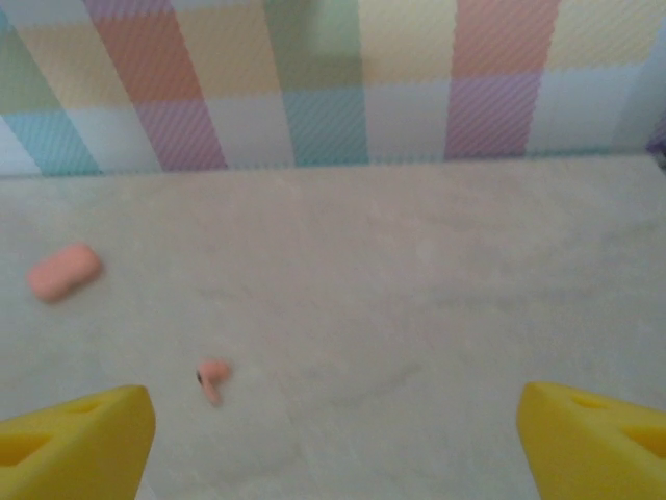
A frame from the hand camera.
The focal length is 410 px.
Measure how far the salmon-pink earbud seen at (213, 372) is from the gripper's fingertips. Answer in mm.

Roughly 221mm.

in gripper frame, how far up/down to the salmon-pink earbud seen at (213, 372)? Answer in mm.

133mm down.

